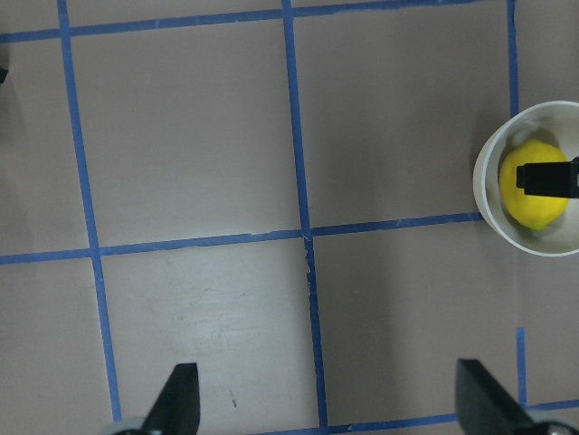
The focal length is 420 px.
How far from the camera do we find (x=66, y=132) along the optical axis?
1.502 feet

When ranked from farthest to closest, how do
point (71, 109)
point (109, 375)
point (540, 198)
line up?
point (109, 375) → point (71, 109) → point (540, 198)

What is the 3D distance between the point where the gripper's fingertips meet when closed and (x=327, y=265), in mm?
322

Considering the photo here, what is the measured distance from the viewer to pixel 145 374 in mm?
489

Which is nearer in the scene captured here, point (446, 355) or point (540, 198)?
point (540, 198)

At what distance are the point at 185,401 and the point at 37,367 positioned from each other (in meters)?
0.46

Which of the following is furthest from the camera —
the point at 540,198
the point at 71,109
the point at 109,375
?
the point at 109,375

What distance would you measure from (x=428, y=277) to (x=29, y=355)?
470 millimetres

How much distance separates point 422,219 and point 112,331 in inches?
14.84

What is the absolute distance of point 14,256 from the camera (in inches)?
18.54

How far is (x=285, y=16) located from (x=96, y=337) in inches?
16.42

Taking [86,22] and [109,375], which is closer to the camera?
[86,22]

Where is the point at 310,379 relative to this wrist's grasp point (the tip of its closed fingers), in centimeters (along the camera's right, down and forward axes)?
(1.0, 13.1, 33.4)

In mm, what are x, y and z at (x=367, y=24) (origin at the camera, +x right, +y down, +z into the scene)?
(82, -211, 454)

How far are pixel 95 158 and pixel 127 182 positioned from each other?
0.04 m

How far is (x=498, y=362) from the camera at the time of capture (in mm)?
498

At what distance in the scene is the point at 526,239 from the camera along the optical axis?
1.454 feet

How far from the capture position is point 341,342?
1.609 feet

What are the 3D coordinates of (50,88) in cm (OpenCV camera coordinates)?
(-26.1, -14.1, 45.2)

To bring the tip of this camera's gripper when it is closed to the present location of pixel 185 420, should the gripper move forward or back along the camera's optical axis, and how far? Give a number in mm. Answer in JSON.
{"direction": "back", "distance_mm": 32}

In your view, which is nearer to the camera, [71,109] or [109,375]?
[71,109]

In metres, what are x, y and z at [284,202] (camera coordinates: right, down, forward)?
(-0.008, -0.019, 0.472)

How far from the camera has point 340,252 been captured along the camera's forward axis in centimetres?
47.9

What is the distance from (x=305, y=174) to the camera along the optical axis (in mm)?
469

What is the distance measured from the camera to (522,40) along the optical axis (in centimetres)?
46.1

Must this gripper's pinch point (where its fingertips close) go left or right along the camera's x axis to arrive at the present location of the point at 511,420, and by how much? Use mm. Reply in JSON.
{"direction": "right", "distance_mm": 45}

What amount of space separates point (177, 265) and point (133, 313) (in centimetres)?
7.5
